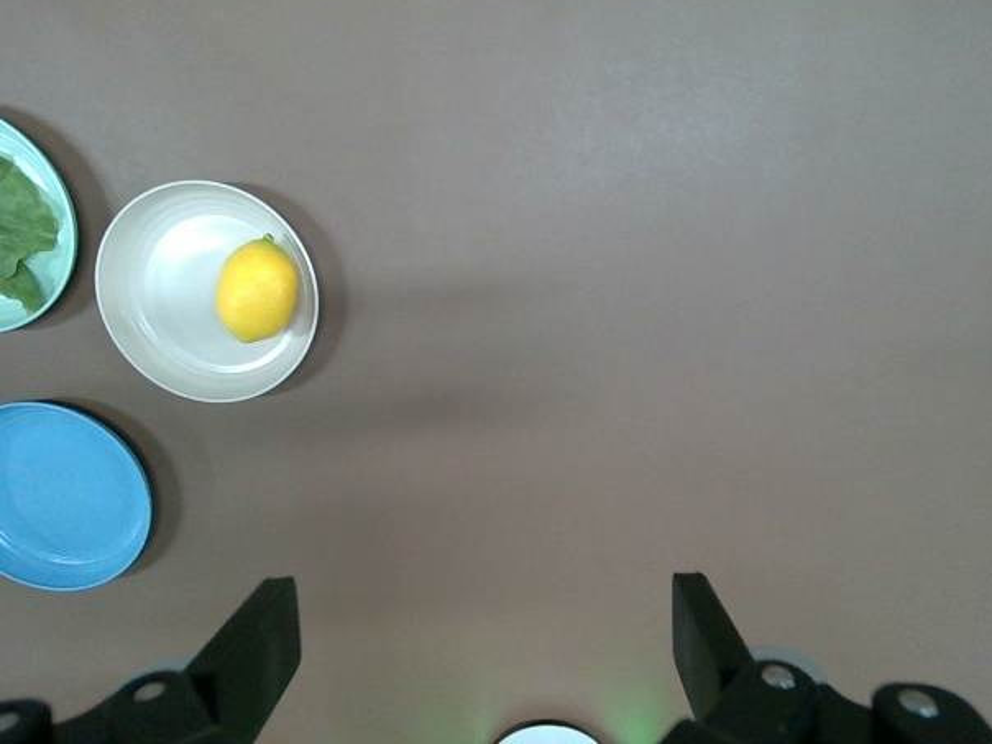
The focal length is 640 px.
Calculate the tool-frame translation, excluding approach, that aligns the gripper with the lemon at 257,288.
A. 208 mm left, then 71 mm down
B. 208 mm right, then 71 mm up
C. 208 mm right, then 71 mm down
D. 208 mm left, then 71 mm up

D

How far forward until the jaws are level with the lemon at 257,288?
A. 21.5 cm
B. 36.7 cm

B

